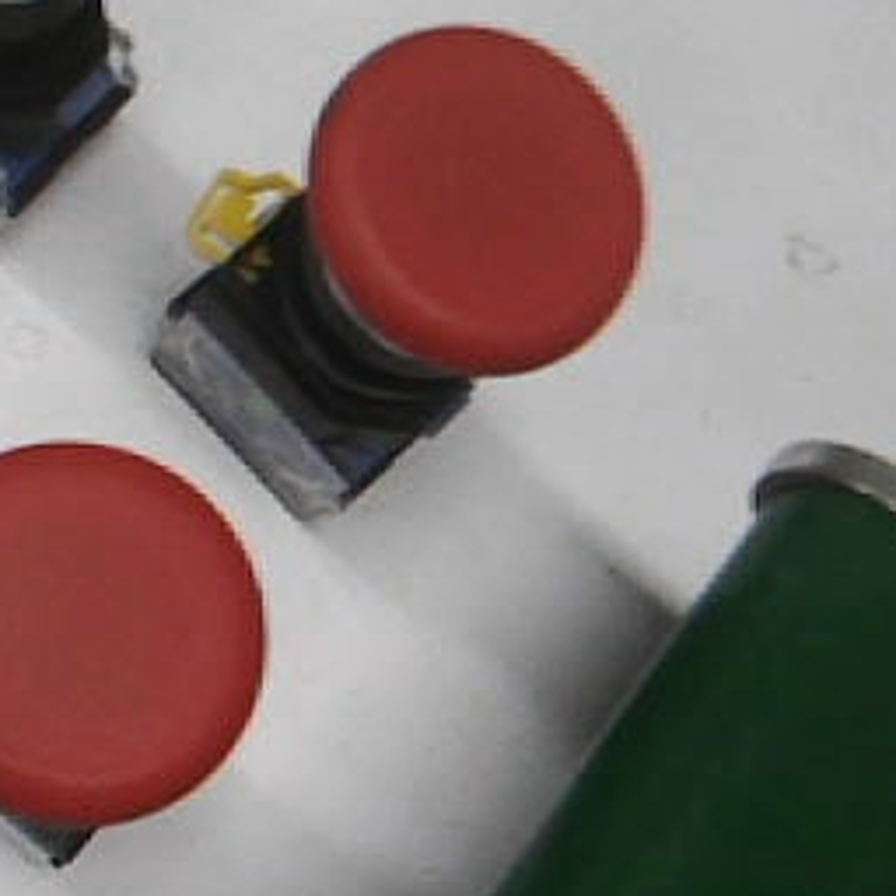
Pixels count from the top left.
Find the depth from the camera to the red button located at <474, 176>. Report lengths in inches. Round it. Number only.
7

